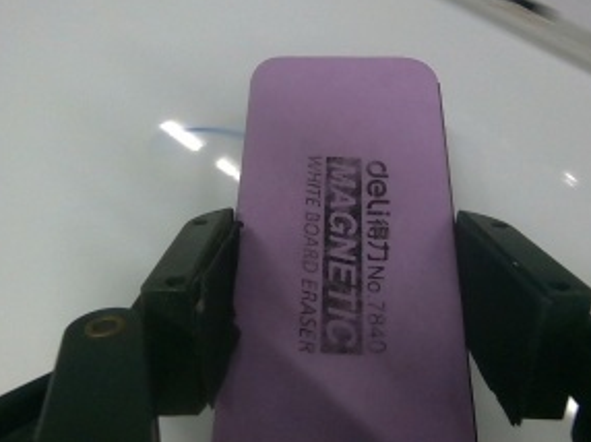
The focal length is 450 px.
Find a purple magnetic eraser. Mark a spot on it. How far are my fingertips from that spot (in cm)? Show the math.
Where the fingertips would meet: pixel (334, 249), depth ≈ 11.2 cm
Purple magnetic eraser: pixel (344, 397), depth ≈ 7.7 cm
Ahead = object depth - fingertip depth = 7.7 - 11.2 = -3.5 cm
Right of the fingertips ≈ -0.1 cm
Down from the fingertips ≈ 2.4 cm
Total distance = √(ahead² + right² + down²) = √((-3.5)² + (-0.1)² + 2.4²) = 4.2 cm
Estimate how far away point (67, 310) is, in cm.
12.1
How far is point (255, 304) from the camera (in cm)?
8.3
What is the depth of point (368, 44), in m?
0.162
